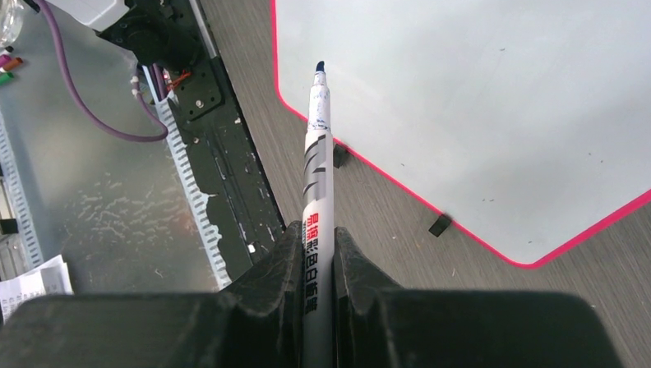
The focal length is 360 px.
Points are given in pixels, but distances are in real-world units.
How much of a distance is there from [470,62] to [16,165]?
2.631 feet

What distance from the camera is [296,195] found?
46.9cm

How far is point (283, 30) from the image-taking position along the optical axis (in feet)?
1.15

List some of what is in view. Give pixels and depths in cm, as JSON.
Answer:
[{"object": "uncapped blue marker", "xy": [319, 152], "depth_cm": 12.2}]

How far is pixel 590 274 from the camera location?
357mm

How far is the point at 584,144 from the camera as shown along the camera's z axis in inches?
8.87

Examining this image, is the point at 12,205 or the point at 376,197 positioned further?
the point at 12,205

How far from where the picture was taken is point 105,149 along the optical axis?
1.919 feet

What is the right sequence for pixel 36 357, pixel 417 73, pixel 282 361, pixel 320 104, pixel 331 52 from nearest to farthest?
pixel 36 357
pixel 282 361
pixel 320 104
pixel 417 73
pixel 331 52

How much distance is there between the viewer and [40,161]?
2.095 feet

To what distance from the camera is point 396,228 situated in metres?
0.42

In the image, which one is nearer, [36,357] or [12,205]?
[36,357]

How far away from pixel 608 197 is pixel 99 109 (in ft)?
2.25

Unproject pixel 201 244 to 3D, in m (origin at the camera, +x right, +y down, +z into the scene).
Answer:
(-0.180, 0.088, 0.516)

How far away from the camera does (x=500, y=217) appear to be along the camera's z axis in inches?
12.91

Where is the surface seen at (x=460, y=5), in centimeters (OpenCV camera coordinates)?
(7.6, -10.0, 19.8)

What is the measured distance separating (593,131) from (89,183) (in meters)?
0.68

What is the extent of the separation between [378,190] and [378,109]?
0.13 meters
